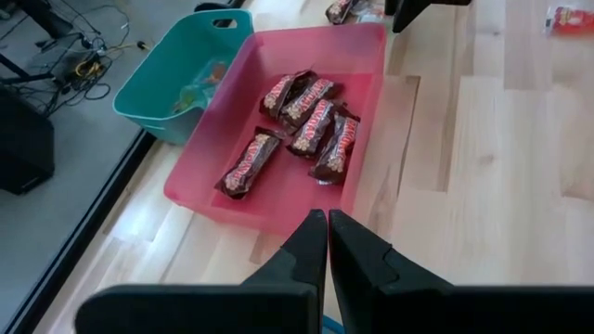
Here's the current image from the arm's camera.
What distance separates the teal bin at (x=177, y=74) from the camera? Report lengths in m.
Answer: 0.47 m
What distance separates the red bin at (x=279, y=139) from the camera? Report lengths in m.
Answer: 0.37 m
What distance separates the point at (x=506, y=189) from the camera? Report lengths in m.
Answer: 0.27 m
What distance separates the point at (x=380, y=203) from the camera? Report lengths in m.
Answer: 0.30 m
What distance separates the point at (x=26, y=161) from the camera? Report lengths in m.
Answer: 1.85 m
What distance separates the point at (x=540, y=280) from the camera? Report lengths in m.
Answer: 0.23 m
